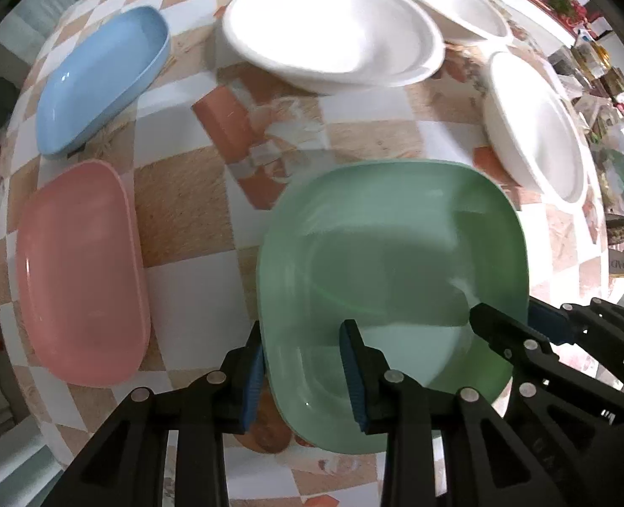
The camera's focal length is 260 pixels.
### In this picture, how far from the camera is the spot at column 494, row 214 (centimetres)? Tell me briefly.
Estimated at 12.0 centimetres.

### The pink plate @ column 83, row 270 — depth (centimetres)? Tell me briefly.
13.8 centimetres.

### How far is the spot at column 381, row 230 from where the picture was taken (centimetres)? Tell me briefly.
I'd say 13.1 centimetres.

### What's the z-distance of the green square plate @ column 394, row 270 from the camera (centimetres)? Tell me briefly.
The depth is 13.4 centimetres.

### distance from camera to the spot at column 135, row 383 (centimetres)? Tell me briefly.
It's 15.9 centimetres away.

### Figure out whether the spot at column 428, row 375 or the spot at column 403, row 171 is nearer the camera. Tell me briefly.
Should be the spot at column 403, row 171.

